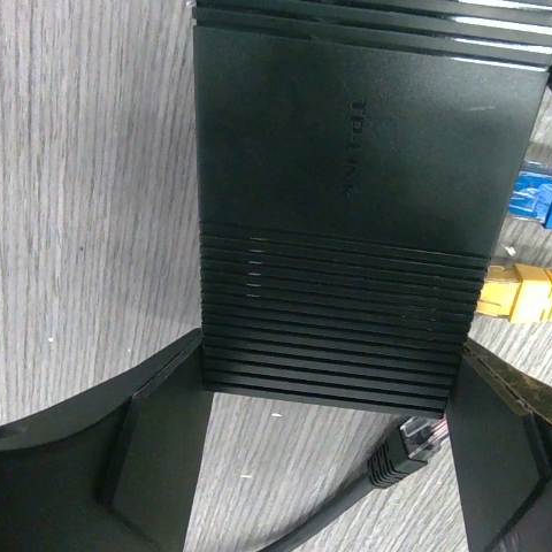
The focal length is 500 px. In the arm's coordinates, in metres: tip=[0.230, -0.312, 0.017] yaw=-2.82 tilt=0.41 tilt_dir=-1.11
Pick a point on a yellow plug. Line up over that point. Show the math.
Yellow plug: pixel (529, 293)
Spot straight below the gripper: (323, 338)
Error right in the image ≈ 0.052 m
Error up in the image ≈ 0.024 m
Image right, in the arm's axes = (cos(yaw), sin(yaw)) = (cos(-2.82), sin(-2.82)) = (-0.949, -0.316)
Image up, in the arm's axes = (-sin(yaw), cos(yaw)) = (0.316, -0.949)
Move = error right × image right + error up × image up = 0.052 × (-0.949, -0.316) + 0.024 × (0.316, -0.949) = (-0.042, -0.039) m
Target = tip + move = (0.230, -0.312) + (-0.042, -0.039) = (0.188, -0.351) m
Distance to move = √((-0.042)² + (-0.039)²) = 0.057 m
Lined up before moving (within 0.02 m)? 0.057 ≥ 0.02, so no
